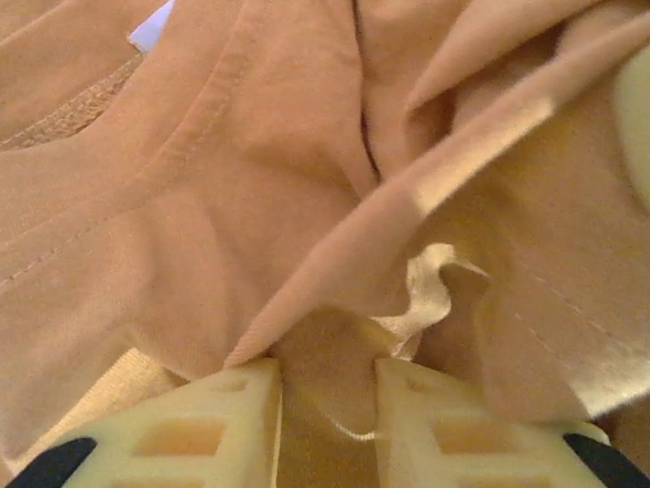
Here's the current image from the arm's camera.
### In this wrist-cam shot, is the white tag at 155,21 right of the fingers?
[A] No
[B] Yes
[A]

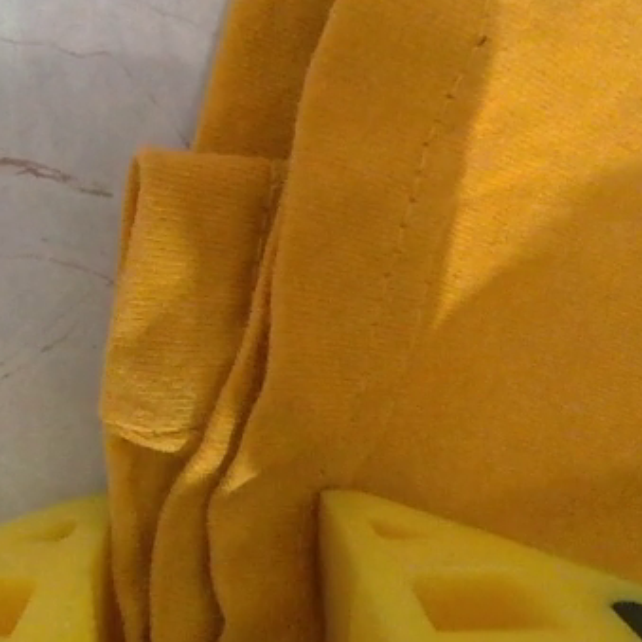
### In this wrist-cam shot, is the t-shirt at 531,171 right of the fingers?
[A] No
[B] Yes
[B]

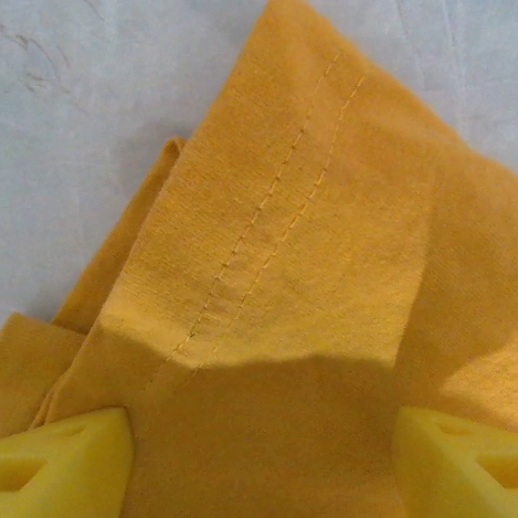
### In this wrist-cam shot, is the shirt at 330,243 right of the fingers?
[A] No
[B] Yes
[B]

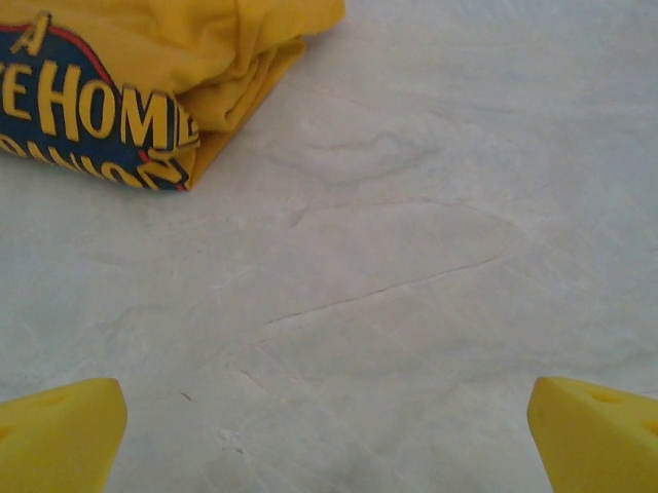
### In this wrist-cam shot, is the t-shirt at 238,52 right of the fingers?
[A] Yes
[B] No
[B]

